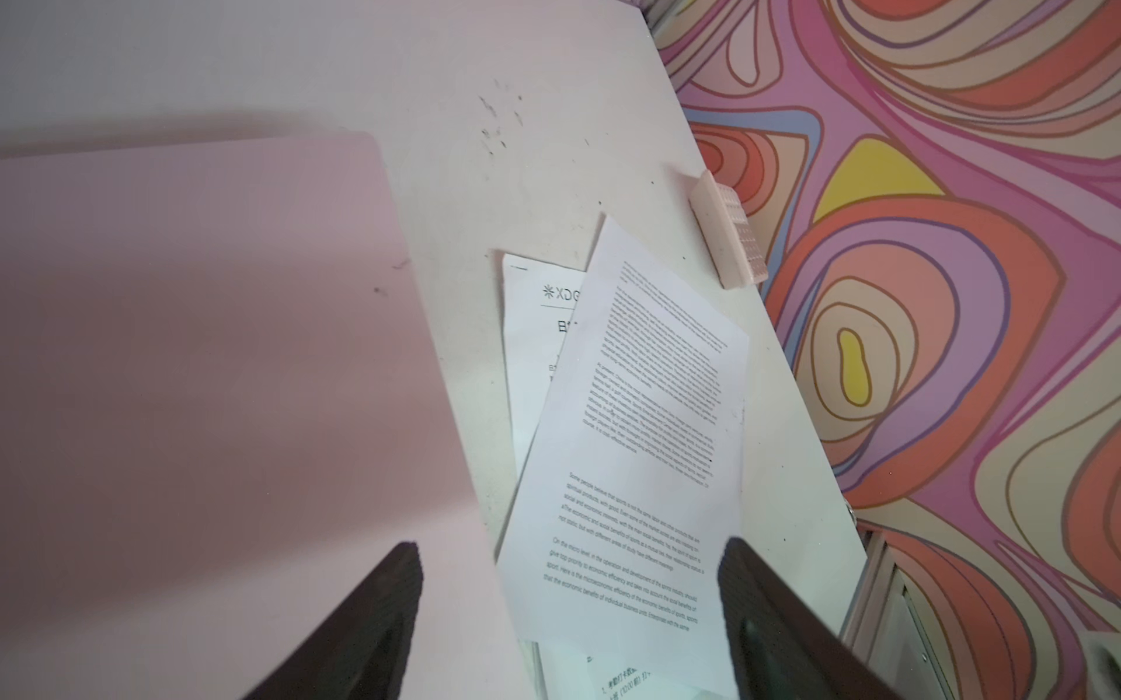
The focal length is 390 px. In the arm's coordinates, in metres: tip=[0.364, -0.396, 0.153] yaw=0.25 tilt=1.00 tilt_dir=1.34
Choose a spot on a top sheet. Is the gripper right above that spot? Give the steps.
Top sheet: pixel (643, 424)
Going straight down, the gripper lands at: (402, 538)
Gap right in the image ≈ 0.176 m
Gap up in the image ≈ 0.071 m
Image right, in the arm's axes = (cos(yaw), sin(yaw)) = (cos(0.25), sin(0.25)) = (0.969, 0.247)
Image up, in the arm's axes = (-sin(yaw), cos(yaw)) = (-0.247, 0.969)
Move = gap right × image right + gap up × image up = 0.176 × (0.969, 0.247) + 0.071 × (-0.247, 0.969) = (0.153, 0.112) m
Target = tip + move = (0.364, -0.396) + (0.153, 0.112) = (0.517, -0.284) m
Length of the move = √(0.153² + 0.112²) = 0.190 m
Lined up (within 0.02 m)? 0.190 ≥ 0.02, so no
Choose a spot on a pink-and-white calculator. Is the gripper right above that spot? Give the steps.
Pink-and-white calculator: pixel (727, 237)
Going straight down, the gripper lands at: (402, 538)
Gap right in the image ≈ 0.265 m
Gap up in the image ≈ 0.248 m
Image right, in the arm's axes = (cos(yaw), sin(yaw)) = (cos(0.25), sin(0.25)) = (0.969, 0.247)
Image up, in the arm's axes = (-sin(yaw), cos(yaw)) = (-0.247, 0.969)
Move = gap right × image right + gap up × image up = 0.265 × (0.969, 0.247) + 0.248 × (-0.247, 0.969) = (0.196, 0.306) m
Target = tip + move = (0.364, -0.396) + (0.196, 0.306) = (0.560, -0.090) m
Length of the move = √(0.196² + 0.306²) = 0.363 m
Lined up (within 0.02 m)? 0.363 ≥ 0.02, so no
